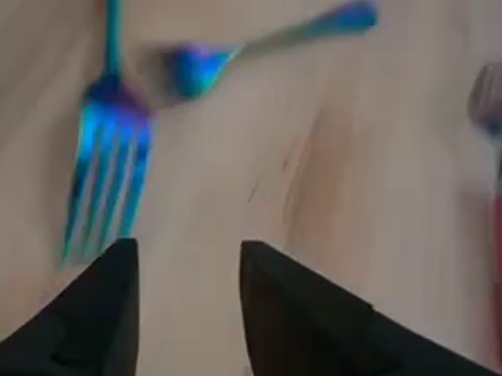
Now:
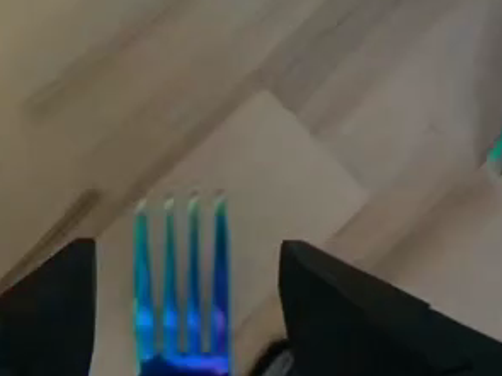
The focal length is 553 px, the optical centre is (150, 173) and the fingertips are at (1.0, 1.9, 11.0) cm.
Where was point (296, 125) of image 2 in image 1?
out of view
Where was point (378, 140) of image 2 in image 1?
out of view
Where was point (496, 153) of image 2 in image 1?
[69, 253]
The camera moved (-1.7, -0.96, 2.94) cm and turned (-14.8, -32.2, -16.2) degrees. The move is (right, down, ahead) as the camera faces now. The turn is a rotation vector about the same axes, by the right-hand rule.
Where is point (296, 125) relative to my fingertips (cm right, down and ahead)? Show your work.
Match in image 1: out of view, so can't triangulate
Depth ~ 14.9 cm
Right of the camera = (x - centre x) * depth / focal length = (296 - 150) * 14.9 / 553 = 3.9 cm
Down from the camera = (y - centre y) * depth / focal length = (125 - 173) * 14.9 / 553 = -1.3 cm
From the fingertips = (right, down, depth) - fingertips = (3.9, -1.3, 14.9) - (1.0, 1.9, 11.0) = (2.9, -3.2, 3.9) cm
Between the fingers? no
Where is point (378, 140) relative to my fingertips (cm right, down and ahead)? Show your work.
Match in image 1: out of view, so can't triangulate
Depth ~ 14.9 cm
Right of the camera = (x - centre x) * depth / focal length = (378 - 150) * 14.9 / 553 = 6.1 cm
Down from the camera = (y - centre y) * depth / focal length = (140 - 173) * 14.9 / 553 = -0.9 cm
From the fingertips = (right, down, depth) - fingertips = (6.1, -0.9, 14.9) - (1.0, 1.9, 11.0) = (5.1, -2.8, 3.9) cm
Between the fingers? no
